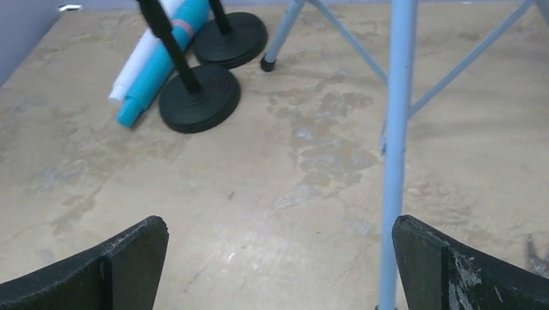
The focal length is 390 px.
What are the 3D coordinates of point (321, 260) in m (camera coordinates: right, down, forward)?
(0.044, 0.098, 0.355)

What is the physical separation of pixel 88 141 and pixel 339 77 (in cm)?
33.9

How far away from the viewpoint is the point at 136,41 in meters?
0.639

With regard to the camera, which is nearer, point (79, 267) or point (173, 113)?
point (79, 267)

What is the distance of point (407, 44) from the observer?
0.230m

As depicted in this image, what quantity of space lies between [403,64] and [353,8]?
14.28 inches

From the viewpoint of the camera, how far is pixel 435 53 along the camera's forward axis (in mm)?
475

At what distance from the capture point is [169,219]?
423mm

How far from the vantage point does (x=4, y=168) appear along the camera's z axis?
1.757ft

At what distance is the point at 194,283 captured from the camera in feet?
1.219

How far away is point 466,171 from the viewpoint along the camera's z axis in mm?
374

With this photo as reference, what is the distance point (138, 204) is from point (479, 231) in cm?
35.2

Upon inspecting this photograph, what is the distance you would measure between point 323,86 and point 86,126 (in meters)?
0.328

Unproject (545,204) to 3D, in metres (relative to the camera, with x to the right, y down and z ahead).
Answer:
(0.240, 0.043, 0.337)

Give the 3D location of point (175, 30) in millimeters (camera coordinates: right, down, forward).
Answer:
(-139, -175, 568)

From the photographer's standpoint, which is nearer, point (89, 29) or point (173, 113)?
point (173, 113)

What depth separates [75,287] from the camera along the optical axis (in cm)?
8.4

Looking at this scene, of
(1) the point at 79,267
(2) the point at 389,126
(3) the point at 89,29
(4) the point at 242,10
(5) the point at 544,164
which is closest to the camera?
(1) the point at 79,267

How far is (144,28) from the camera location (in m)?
0.658

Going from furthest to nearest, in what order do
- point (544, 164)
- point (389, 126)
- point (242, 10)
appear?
point (242, 10) → point (544, 164) → point (389, 126)

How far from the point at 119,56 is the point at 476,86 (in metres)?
0.510

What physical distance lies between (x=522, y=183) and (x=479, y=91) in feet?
0.394

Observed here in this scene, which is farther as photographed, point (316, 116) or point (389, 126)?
point (316, 116)
